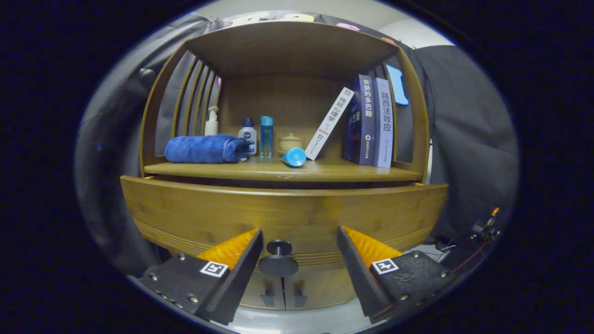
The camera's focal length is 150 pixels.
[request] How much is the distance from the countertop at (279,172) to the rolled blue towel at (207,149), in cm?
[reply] 15.3 centimeters
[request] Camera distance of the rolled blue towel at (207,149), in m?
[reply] 0.236 meters
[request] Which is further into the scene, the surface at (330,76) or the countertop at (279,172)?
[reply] the surface at (330,76)
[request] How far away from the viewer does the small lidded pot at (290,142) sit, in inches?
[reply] 16.9 inches
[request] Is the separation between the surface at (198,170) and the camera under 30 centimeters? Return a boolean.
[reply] true
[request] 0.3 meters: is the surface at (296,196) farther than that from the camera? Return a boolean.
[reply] false
